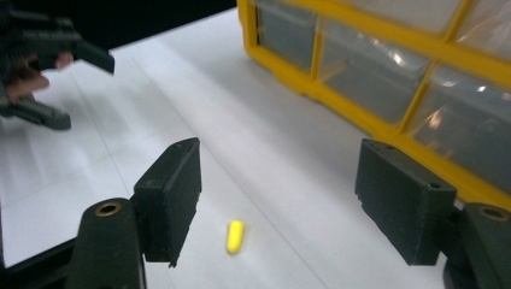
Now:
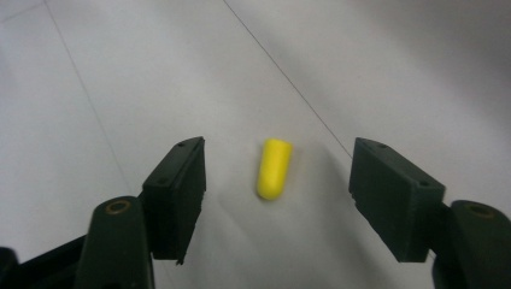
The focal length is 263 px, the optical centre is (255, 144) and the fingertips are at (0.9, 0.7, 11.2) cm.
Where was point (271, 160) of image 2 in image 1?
[234, 231]
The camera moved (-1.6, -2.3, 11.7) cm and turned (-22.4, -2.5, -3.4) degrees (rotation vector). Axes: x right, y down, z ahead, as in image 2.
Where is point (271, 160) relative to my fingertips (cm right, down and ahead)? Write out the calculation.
Same point in image 1: (234, 231)
Lens distortion: small
Corrected for the turn = (234, 231) rotated by (22.4, 2.5, 3.4) degrees = (244, 124)
Disparity in y = 124 − 160 = -36 px
Pixels from centre = 124 − 144 = -20 px
Depth = (focal length × move down − pixels from centre × move ahead) ÷ disparity = (263 × (-2.3) − (-20) × 11.7) ÷ (-36) = (-604.9 − (-234)) ÷ (-36) = -370.9 ÷ (-36) = 10.3 cm
Right of the camera = (x − centre x) × depth ÷ focal length = (271 − 255) × 10.3 ÷ 263 = 0.6 cm
Down from the camera = (y − centre y) × depth ÷ focal length = (160 − 144) × 10.3 ÷ 263 = 0.6 cm
From the fingertips = (right, down, depth) − fingertips = (0.6, 0.6, 10.3) − (0.9, 0.7, 11.2) = (-0.3, -0.1, -0.9) cm
Between the fingers? yes
